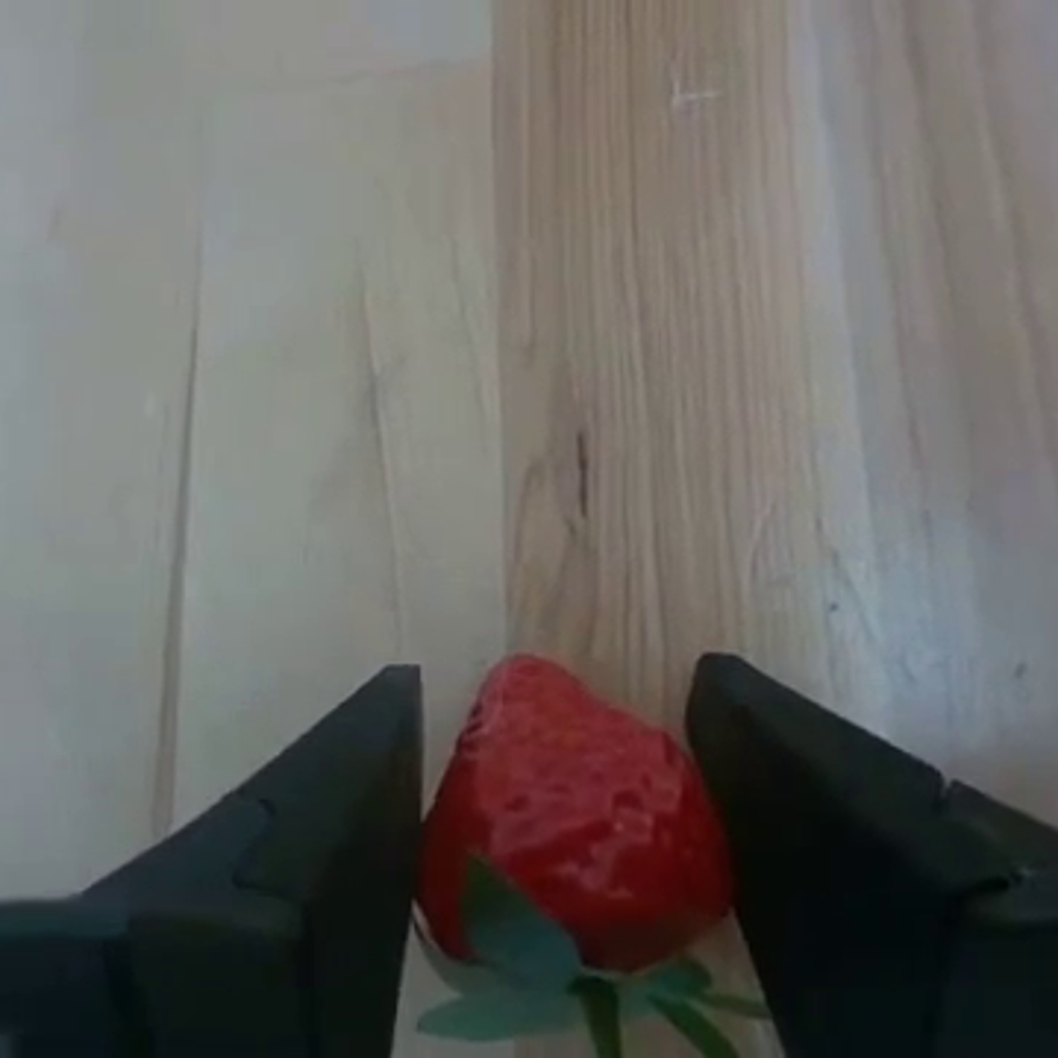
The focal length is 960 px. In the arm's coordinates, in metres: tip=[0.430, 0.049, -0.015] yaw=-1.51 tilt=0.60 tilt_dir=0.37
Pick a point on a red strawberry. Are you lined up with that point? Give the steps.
Red strawberry: pixel (571, 809)
Going straight down, the gripper lands at: (564, 696)
Gap right in the image ≈ 0.003 m
Gap up in the image ≈ -0.010 m
Image right, in the arm's axes = (cos(yaw), sin(yaw)) = (cos(-1.51), sin(-1.51)) = (0.061, -0.998)
Image up, in the arm's axes = (-sin(yaw), cos(yaw)) = (0.998, 0.061)
Move = gap right × image right + gap up × image up = 0.003 × (0.061, -0.998) + (-0.010) × (0.998, 0.061) = (-0.010, -0.004) m
Target = tip + move = (0.430, 0.049) + (-0.010, -0.004) = (0.420, 0.045) m
Length of the move = √((-0.010)² + (-0.004)²) = 0.011 m
Lined up (within 0.02 m)? 0.011 < 0.02, so yes
